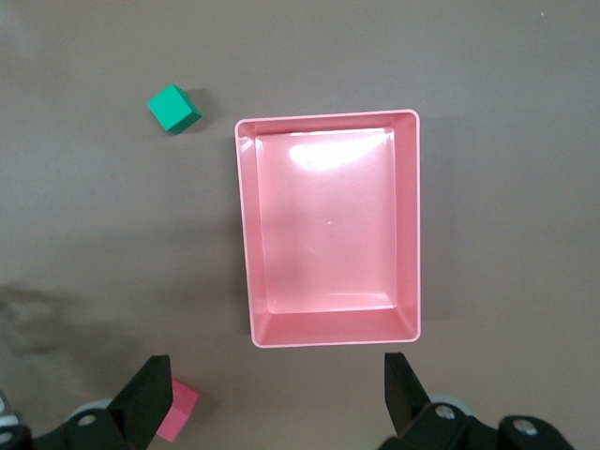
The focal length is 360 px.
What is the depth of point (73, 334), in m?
0.640
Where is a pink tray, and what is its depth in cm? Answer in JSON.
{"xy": [330, 182], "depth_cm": 58.1}
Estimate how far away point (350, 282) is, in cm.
60.7
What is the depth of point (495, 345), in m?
0.618
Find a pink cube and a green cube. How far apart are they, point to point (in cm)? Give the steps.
Pink cube: pixel (184, 397), depth ≈ 62.5 cm
Green cube: pixel (175, 112), depth ≈ 52.3 cm
Gap across the image ≈ 46.4 cm
Depth gap = 62.5 - 52.3 = 10.2 cm
Total distance = √(gap across the image² + depth gap²) = √(46.4² + 10.2²) = 47.5 cm
